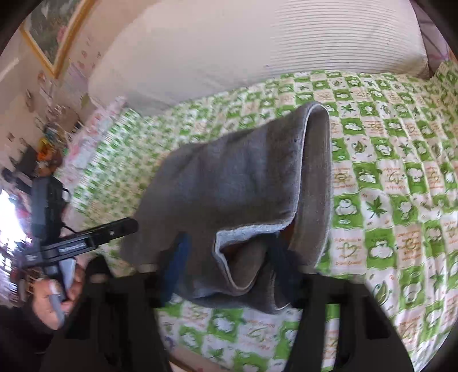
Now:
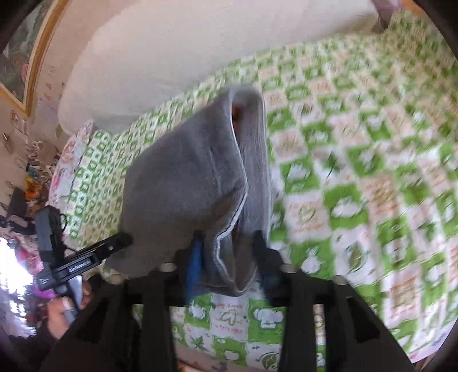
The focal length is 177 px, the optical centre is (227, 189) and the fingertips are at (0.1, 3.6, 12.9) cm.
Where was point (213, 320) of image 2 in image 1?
[240, 335]
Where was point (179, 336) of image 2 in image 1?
[195, 344]
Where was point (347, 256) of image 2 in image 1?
[375, 293]
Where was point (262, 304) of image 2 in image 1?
[295, 326]
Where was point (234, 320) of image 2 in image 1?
[263, 338]
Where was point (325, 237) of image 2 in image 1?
[361, 273]
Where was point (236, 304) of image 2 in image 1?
[269, 322]
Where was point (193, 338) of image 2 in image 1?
[212, 348]
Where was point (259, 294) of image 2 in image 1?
[295, 316]
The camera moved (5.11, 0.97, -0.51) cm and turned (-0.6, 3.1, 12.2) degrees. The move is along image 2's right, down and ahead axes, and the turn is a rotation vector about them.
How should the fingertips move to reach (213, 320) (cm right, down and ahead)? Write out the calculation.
In image 1: (240, 335)
Lens distortion: too large to triangulate
Depth ≈ 14.1 cm
Right of the camera ≈ -1.4 cm
Down from the camera ≈ 13.2 cm
From the fingertips = (right, down, depth) - fingertips = (-1.4, 13.2, 14.1) - (0.1, 3.6, 12.9) = (-1.5, 9.6, 1.2) cm
Between the fingers? no
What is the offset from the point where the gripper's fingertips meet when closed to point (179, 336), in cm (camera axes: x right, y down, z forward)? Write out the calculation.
In image 1: (195, 344)
Lens distortion: too large to triangulate
Depth ≈ 14.8 cm
Right of the camera ≈ -5.6 cm
Down from the camera ≈ 17.3 cm
From the fingertips = (right, down, depth) - fingertips = (-5.6, 17.3, 14.8) - (0.1, 3.6, 12.9) = (-5.7, 13.7, 1.9) cm
Between the fingers? no
